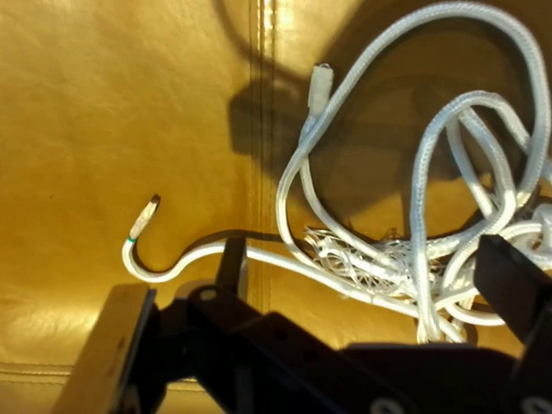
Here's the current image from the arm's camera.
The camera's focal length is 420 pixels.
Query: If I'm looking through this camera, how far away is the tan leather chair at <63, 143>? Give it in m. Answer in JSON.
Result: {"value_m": 0.246}
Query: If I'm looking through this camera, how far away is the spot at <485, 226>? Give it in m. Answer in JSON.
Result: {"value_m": 0.219}
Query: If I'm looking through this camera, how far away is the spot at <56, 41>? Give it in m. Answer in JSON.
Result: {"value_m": 0.218}
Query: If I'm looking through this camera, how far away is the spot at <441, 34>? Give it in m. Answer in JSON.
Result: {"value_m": 0.190}
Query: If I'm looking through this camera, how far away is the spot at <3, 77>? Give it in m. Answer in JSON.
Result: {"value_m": 0.231}
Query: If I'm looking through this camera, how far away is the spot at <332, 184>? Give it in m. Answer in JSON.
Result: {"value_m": 0.237}
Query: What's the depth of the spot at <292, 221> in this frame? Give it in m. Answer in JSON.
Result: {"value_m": 0.252}
